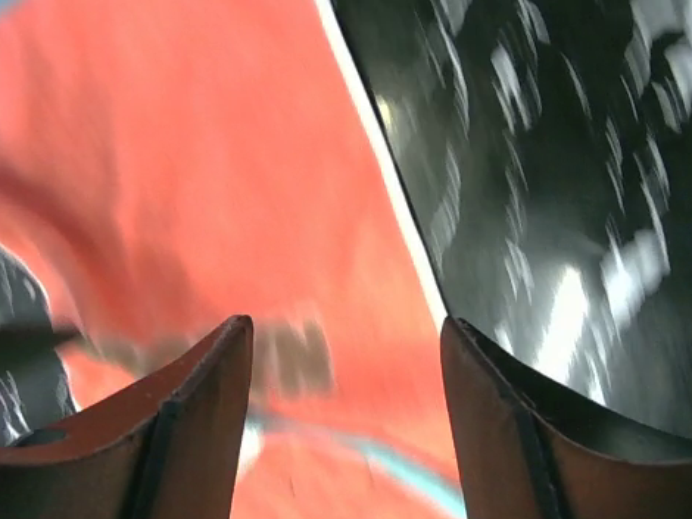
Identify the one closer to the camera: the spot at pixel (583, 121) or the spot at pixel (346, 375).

the spot at pixel (583, 121)

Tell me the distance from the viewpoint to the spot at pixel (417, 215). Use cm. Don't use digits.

twenty-three centimetres

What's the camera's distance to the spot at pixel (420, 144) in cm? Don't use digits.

twenty-two centimetres

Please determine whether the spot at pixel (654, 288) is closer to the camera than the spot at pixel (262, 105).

yes

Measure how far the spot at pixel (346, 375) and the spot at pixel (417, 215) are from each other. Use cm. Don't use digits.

eight centimetres

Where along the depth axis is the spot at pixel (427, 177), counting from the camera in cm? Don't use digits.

twenty-two centimetres

